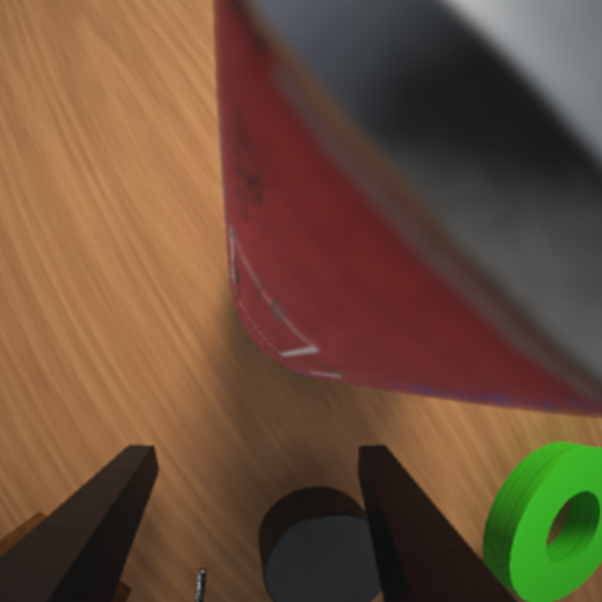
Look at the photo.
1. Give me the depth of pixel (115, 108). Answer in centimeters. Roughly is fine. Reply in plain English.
The range from the camera to pixel (115, 108) is 13cm.
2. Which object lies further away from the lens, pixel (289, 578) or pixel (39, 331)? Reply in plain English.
Of pixel (289, 578) and pixel (39, 331), the camera is farther from pixel (39, 331).
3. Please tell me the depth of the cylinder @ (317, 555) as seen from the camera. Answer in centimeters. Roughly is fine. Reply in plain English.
From the viewpoint of this photo, the cylinder @ (317, 555) is 10cm away.
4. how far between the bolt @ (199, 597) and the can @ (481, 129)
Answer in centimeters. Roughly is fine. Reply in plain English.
The direct distance between the bolt @ (199, 597) and the can @ (481, 129) works out to 15cm.
